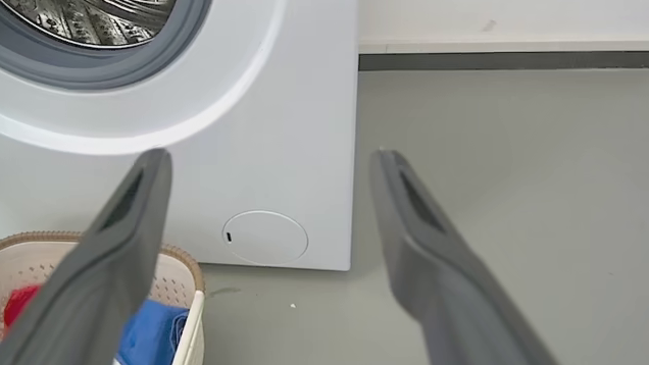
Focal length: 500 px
The point at 647,74 is how far from the camera? Answer in centimeters.

It's 111cm away.

Guess how far the white washing machine at pixel 305,109 is from the lens. Answer in centimeters.

Around 52cm.

How far do you reckon the white washing machine at pixel 305,109 is from the point at 647,74? Answer in centimeters.

I'd say 92cm.

Can you tell how far the point at 603,56 is from the camera? Answer in centimeters.

Close to 112cm.

